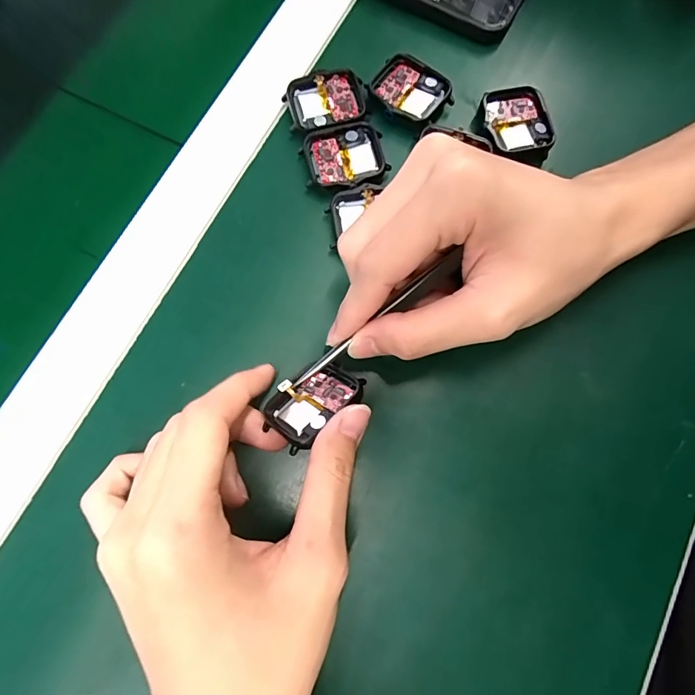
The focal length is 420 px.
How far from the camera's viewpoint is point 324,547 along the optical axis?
0.527 feet

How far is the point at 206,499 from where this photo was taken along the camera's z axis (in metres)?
0.15

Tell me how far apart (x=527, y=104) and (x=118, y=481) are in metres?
0.30

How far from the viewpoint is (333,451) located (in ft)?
0.58

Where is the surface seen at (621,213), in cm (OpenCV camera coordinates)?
(12.0, -5.9, 18.3)

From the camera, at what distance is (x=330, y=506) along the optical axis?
16.8 cm

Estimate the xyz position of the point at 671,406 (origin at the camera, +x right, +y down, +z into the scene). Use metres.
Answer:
(0.171, 0.031, 0.221)

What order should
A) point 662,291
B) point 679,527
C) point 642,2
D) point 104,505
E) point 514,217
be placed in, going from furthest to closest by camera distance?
point 642,2
point 662,291
point 679,527
point 104,505
point 514,217

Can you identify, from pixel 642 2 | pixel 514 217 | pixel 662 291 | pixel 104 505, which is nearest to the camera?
pixel 514 217

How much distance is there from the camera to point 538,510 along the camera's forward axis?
215 millimetres

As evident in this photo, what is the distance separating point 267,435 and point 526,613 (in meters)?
0.15

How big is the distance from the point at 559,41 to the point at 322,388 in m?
0.34

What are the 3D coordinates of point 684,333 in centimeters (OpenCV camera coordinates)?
(19.0, -0.8, 23.6)

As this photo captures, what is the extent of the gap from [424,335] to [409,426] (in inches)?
2.71

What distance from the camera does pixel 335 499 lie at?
0.17m

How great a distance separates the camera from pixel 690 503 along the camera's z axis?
210mm

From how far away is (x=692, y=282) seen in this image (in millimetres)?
240

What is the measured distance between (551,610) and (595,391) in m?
0.11

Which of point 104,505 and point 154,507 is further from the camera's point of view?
point 104,505

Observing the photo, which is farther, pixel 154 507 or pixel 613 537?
pixel 613 537

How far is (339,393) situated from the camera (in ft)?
0.67

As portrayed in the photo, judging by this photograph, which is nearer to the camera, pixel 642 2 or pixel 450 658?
pixel 450 658

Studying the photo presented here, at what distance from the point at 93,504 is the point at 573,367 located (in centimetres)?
24.5
